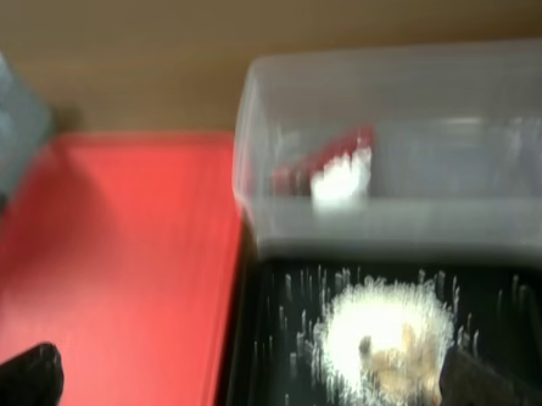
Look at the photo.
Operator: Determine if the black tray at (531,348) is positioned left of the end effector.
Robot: no
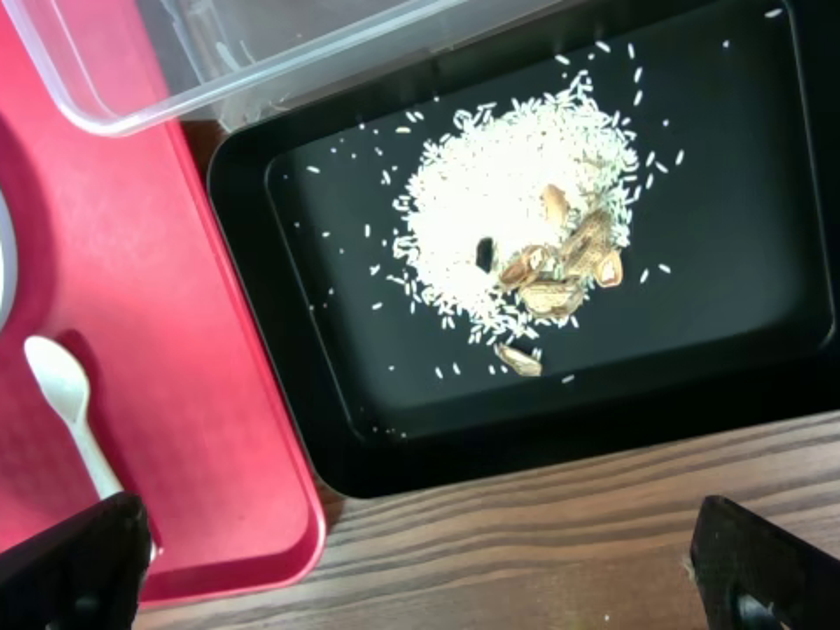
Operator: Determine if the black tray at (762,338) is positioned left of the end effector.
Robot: no
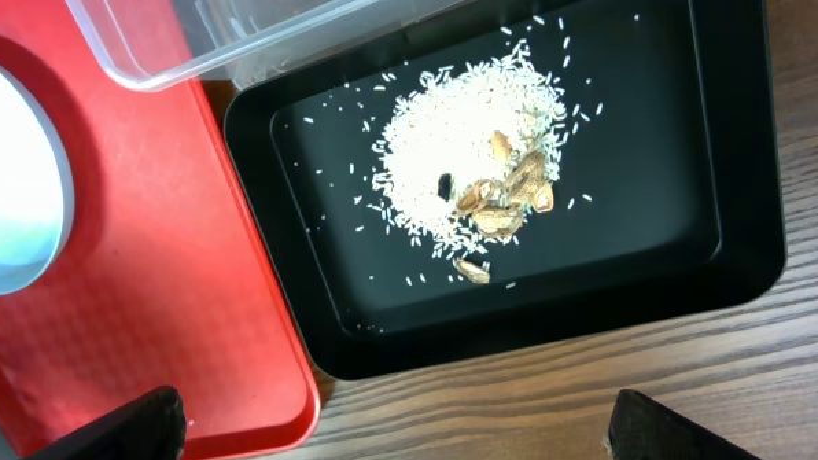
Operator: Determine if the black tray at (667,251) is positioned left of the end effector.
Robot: no
